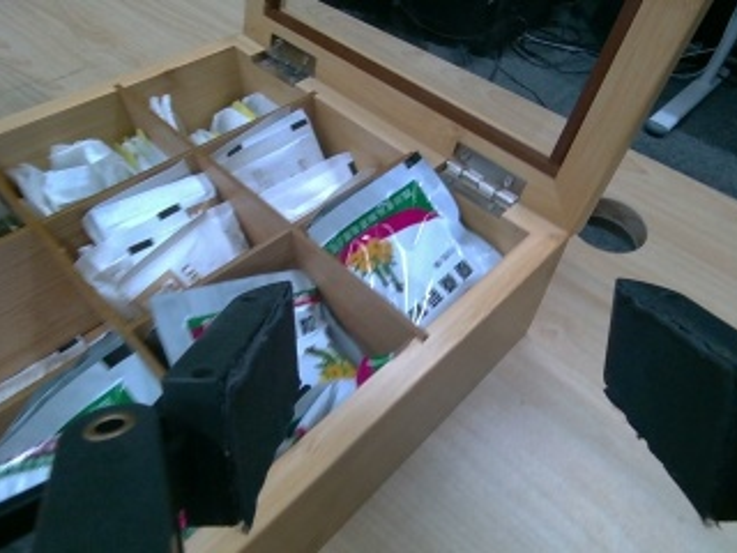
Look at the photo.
(1) How wide is the hinge located at (473, 173) from the gripper's point of view?
Solution: 1.9 cm.
(2) What's the end-to-end length of the hinge located at (473, 173)?
Solution: 3.7 cm.
(3) What's the range from the camera to the hinge located at (473, 173)?
Solution: 22.5 cm.
